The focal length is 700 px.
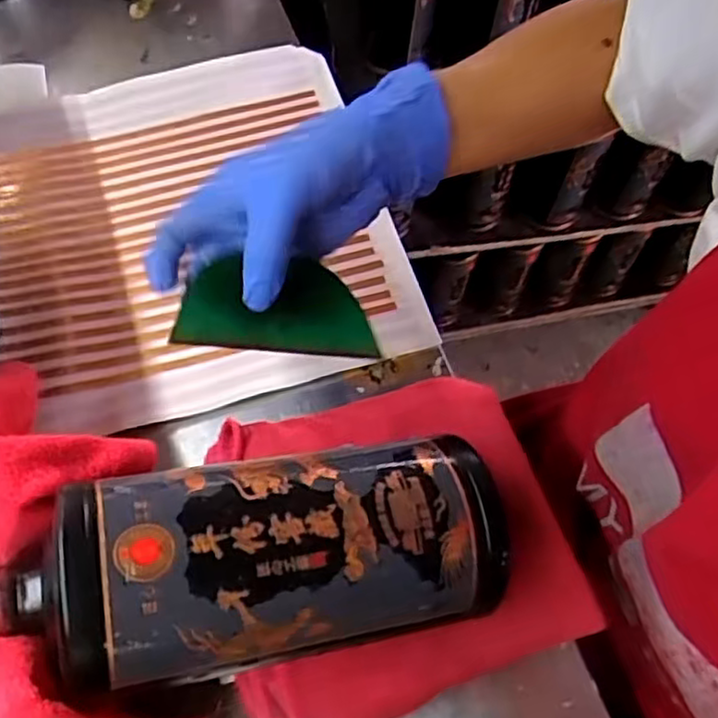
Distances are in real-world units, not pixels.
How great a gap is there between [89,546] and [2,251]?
1.006ft

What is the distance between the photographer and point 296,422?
15.15 inches

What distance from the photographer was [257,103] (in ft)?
1.793

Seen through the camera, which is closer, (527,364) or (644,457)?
(644,457)

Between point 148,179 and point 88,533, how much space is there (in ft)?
1.092

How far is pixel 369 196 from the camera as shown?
34.5 centimetres

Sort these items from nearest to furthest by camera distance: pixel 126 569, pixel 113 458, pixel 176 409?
1. pixel 126 569
2. pixel 113 458
3. pixel 176 409

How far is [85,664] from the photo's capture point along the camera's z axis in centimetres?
23.7

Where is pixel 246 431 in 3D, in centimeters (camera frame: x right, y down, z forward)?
(-6.1, 3.9, 38.0)

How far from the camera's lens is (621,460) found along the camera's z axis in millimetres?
364

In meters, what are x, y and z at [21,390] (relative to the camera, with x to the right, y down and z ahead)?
(-0.164, 0.015, 0.339)

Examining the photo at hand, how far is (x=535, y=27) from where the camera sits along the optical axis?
0.388m

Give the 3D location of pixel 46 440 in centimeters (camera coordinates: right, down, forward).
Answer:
(-13.2, 3.5, 29.5)

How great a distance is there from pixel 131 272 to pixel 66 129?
0.153 meters

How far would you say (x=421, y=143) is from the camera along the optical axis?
0.350m

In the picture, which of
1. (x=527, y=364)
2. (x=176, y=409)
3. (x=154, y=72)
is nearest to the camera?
(x=176, y=409)

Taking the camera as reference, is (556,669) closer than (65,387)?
Yes

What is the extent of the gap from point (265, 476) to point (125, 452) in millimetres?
92

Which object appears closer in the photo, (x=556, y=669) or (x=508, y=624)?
(x=508, y=624)

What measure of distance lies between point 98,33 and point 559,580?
563 mm

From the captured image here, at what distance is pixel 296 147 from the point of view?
1.071 ft

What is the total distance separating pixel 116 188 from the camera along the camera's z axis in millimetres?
512

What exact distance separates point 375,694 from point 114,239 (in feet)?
1.130
